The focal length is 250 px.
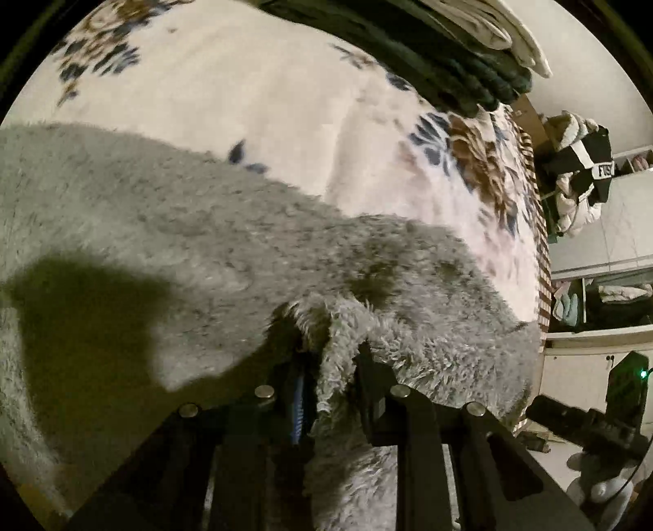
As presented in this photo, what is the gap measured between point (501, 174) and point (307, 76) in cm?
31.6

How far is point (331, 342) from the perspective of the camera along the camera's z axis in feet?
0.359

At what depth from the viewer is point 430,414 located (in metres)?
0.064

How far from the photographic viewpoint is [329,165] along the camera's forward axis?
0.472 feet

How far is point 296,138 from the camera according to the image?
13.2 cm

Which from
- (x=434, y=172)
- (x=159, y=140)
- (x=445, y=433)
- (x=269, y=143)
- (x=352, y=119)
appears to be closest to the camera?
(x=445, y=433)

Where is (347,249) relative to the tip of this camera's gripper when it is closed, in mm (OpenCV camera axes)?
(12, -51, 21)

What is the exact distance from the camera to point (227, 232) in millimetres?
118

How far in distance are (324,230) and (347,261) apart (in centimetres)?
2.3

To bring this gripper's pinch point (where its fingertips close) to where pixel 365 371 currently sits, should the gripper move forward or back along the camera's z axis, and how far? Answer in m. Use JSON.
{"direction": "back", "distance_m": 0.037}

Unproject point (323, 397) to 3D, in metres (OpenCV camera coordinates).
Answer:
(-0.002, 0.050, 0.095)

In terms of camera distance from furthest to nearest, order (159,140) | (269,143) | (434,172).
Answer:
1. (434,172)
2. (269,143)
3. (159,140)

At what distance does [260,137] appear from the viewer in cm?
12.1

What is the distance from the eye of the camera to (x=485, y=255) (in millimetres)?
225

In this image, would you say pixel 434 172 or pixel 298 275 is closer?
pixel 298 275

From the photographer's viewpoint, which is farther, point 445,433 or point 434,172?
point 434,172

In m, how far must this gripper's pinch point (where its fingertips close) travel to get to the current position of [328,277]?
0.037

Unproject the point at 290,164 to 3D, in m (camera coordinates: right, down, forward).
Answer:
(-0.022, -0.064, 0.130)

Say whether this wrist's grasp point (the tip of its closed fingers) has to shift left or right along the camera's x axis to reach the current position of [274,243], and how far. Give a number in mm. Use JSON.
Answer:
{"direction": "left", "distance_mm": 29}

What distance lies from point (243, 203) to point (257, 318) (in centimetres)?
6.1

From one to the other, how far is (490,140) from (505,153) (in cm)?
6.4

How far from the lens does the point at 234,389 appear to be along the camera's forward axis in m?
0.110

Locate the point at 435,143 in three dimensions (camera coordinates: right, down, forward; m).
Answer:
(0.107, -0.134, 0.208)

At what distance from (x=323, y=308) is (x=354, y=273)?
37 mm

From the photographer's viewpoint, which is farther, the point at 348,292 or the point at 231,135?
the point at 348,292

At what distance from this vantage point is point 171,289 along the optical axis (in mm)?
104

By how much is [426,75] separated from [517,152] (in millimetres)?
359
